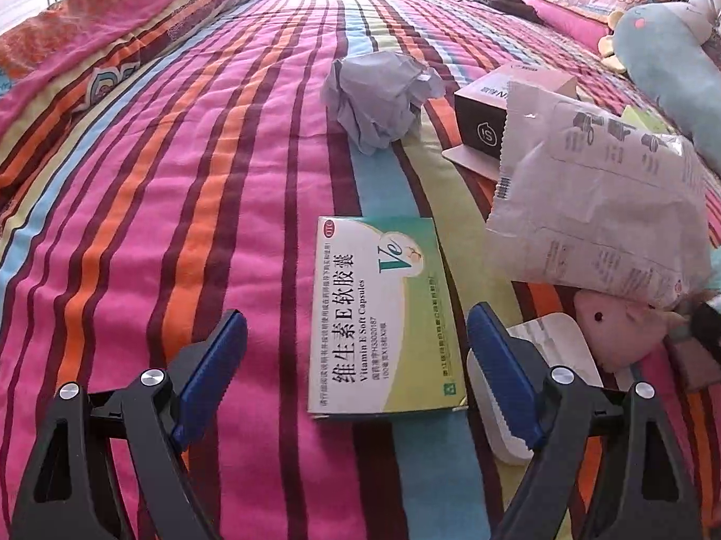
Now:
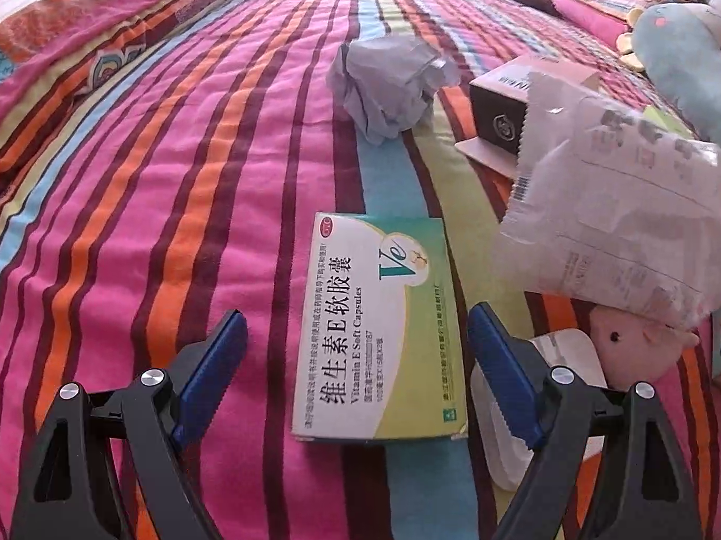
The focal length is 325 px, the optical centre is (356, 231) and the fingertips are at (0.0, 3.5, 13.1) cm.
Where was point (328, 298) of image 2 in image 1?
[335, 290]
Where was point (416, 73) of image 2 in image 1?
[404, 87]
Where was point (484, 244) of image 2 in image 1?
[473, 242]
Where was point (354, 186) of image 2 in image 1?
[351, 193]
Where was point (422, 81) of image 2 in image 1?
[409, 94]
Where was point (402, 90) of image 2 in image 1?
[391, 103]
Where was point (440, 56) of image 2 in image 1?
[425, 70]
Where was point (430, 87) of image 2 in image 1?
[417, 99]
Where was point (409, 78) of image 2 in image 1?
[398, 92]
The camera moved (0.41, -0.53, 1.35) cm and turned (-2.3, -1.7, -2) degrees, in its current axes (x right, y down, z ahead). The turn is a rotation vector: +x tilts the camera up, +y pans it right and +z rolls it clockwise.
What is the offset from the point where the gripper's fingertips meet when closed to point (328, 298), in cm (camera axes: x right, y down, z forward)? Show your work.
Match in image 1: (335, 290)
Lens distortion: small
With the camera's turn undone = (335, 290) rotated by (2.3, 1.7, 2) degrees = (343, 276)
Shift in y = 276 − 298 = -22 px
Pixels from centre = 276 − 231 = 45 px
Depth = (focal length × move down − pixels from centre × move ahead) ÷ shift = (325 × (-0.53) − 45 × 1.35) ÷ (-22) = (-172.25 − 60.75) ÷ (-22) = -233 ÷ (-22) = 10.6 cm
Right of the camera = (x − centre x) × depth ÷ focal length = (328 − 356) × 10.6 ÷ 325 = -0.9 cm
Down from the camera = (y − centre y) × depth ÷ focal length = (298 − 231) × 10.6 ÷ 325 = 2.2 cm
From the fingertips = (right, down, depth) − fingertips = (-0.9, 2.2, 10.6) − (0.0, 3.5, 13.1) = (-0.9, -1.3, -2.5) cm
If I closed now, would that point be between the fingertips? no
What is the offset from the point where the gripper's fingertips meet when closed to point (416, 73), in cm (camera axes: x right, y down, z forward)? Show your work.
Match in image 1: (404, 87)
Lens distortion: too large to triangulate
Depth ≈ 15.6 cm
Right of the camera ≈ 3.2 cm
Down from the camera ≈ -8.4 cm
From the fingertips = (right, down, depth) − fingertips = (3.2, -8.4, 15.6) − (0.0, 3.5, 13.1) = (3.2, -11.9, 2.5) cm
If I closed now, would that point be between the fingertips? no
